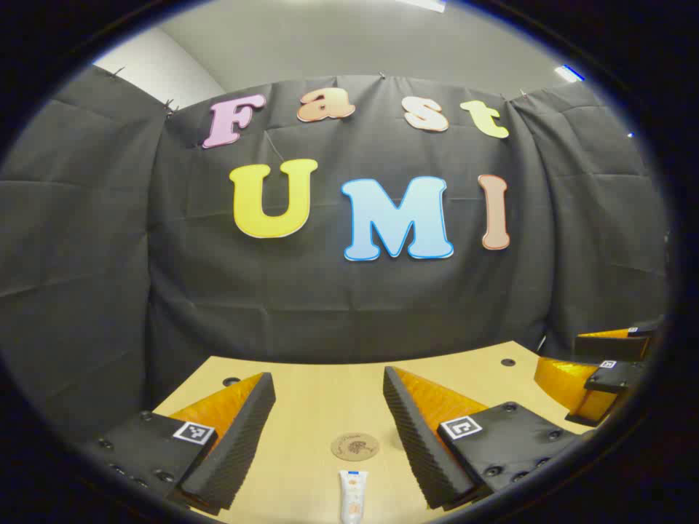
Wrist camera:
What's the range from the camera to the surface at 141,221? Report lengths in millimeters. The depth is 657 mm.
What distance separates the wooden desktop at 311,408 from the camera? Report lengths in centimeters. 44.0 cm from the camera.
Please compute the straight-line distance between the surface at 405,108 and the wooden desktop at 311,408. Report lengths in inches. It's about 44.0 in.
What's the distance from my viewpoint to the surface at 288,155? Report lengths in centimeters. Somewhere near 69.8 cm.
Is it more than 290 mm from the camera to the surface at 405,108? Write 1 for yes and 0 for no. 1
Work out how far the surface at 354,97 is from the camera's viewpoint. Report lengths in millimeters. 679 mm or so.
